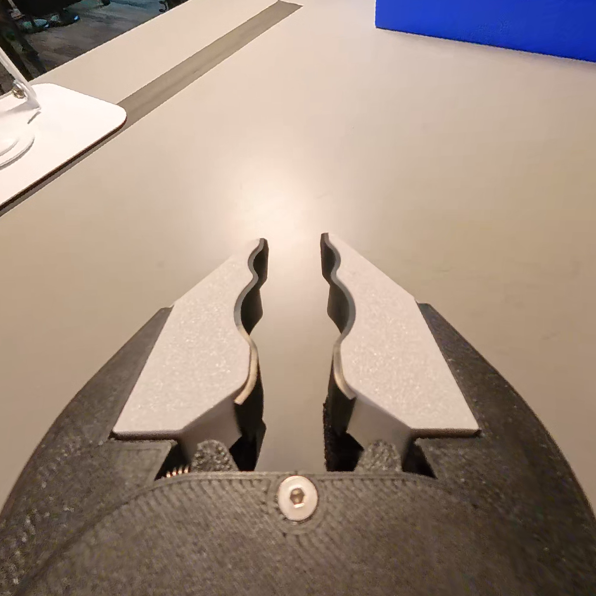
dist the spot at (23, 68) to the table @ (458, 199): 78.8 inches
closer to viewer the spot at (204, 300) vs the table @ (458, 199): The spot at (204, 300)
the spot at (146, 377) observed depth: 3.0 inches
